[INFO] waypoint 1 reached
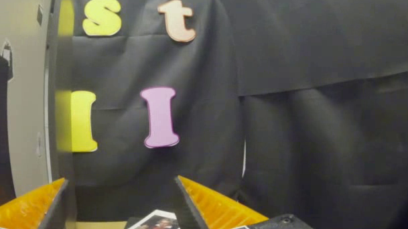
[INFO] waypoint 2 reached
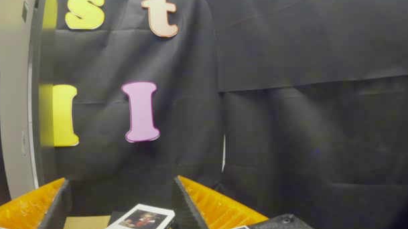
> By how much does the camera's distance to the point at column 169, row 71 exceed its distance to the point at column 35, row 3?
roughly 71.9cm
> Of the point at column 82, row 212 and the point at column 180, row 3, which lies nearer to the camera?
the point at column 82, row 212
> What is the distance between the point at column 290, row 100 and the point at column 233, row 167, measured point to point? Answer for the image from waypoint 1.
roughly 48.2cm
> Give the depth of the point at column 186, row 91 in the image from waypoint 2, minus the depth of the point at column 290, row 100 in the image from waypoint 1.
19.0cm
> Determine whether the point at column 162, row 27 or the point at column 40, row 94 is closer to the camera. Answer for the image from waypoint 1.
the point at column 40, row 94
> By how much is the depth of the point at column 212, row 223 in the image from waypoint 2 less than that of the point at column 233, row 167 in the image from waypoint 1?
101.0cm
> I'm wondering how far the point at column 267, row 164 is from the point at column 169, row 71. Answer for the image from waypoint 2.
roughly 67.6cm
